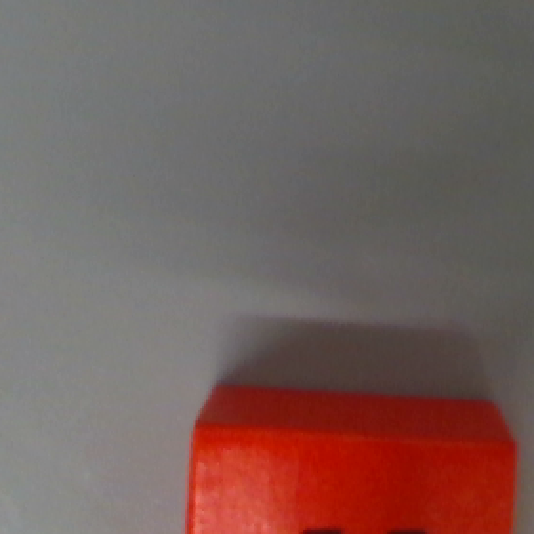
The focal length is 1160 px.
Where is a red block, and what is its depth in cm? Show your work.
Position in the image: (287, 462)
Opposite edges: (188, 502), (512, 516)
Span in the image = sqrt((512 - 188)^2 + (516 - 502)^2) = 324 px
Real span: about 4.4 cm
Depth = focal length * real span / span in the image = 1160 * 4.4 / 324 = 15.8 cm
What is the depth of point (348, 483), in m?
0.159
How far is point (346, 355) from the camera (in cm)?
17.7
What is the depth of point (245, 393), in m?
0.174
